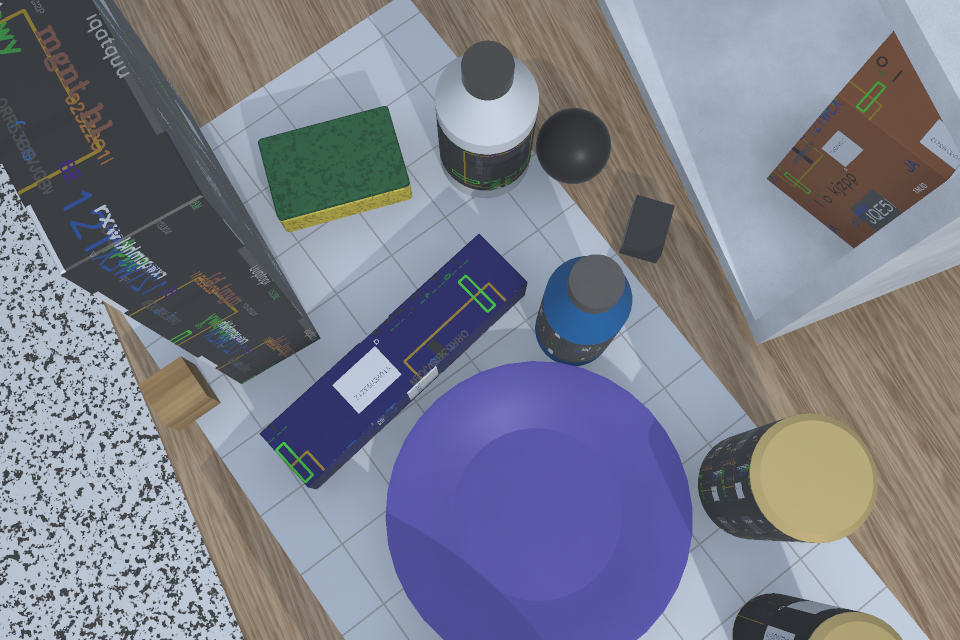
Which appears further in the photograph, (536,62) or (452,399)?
(536,62)

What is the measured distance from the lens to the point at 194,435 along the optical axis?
596 millimetres

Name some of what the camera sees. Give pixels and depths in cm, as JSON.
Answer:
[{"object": "box", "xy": [870, 150], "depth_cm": 51.6}, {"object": "can", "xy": [790, 481], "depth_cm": 47.1}]

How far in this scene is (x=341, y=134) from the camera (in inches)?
23.93

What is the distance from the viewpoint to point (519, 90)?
533 mm

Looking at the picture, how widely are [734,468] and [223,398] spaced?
0.323 metres

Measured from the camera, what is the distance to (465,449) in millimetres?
587

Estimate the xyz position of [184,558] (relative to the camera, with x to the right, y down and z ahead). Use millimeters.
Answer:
(-384, 310, 1198)

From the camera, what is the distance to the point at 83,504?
1.212 m

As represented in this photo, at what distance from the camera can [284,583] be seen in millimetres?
576

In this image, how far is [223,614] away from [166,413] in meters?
0.708

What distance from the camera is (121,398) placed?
48.92 inches

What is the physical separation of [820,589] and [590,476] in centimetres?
15.9

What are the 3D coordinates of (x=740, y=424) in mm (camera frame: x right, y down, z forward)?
(169, 68, 599)

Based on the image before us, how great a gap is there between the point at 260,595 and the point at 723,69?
466mm

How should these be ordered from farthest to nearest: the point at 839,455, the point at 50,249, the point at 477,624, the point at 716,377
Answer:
the point at 716,377
the point at 477,624
the point at 839,455
the point at 50,249

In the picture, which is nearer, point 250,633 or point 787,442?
point 787,442

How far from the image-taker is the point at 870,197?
55.2 cm
